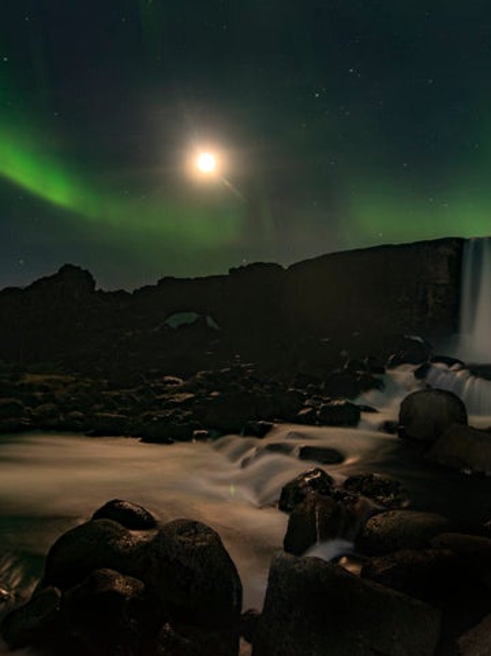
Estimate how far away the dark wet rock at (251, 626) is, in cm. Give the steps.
Endpoints: (253, 608), (246, 643)
True size ≈ 34.1 cm
Apparent size = √((253 - 246)² + (643 - 608)²) = 36 px
Focal length ≈ 460 px
Depth = focal length · true size / apparent size = 460 · 34.1 / 36 = 435.7 cm
